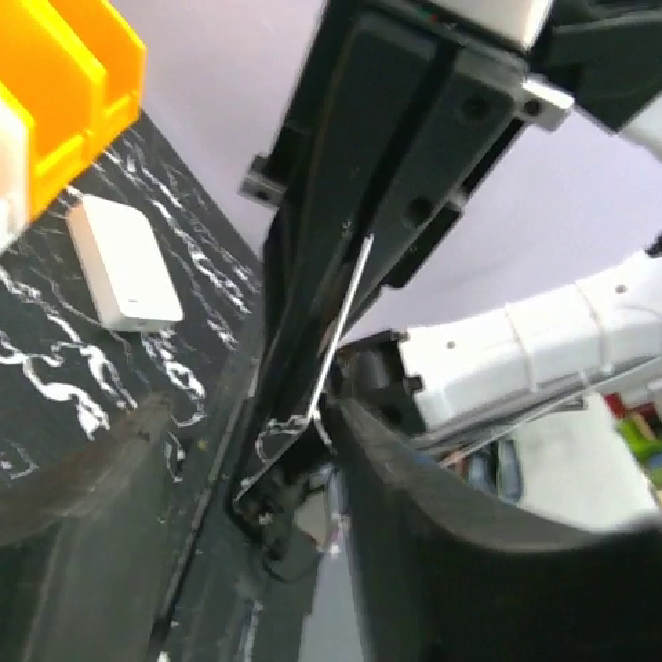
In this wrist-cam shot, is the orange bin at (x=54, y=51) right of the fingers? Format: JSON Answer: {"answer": false}
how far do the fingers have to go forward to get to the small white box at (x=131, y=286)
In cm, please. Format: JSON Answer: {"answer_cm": 23.1}
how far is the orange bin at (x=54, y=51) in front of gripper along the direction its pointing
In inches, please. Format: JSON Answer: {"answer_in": 12.9}
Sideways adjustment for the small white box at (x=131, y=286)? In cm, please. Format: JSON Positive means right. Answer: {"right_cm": -9.4}
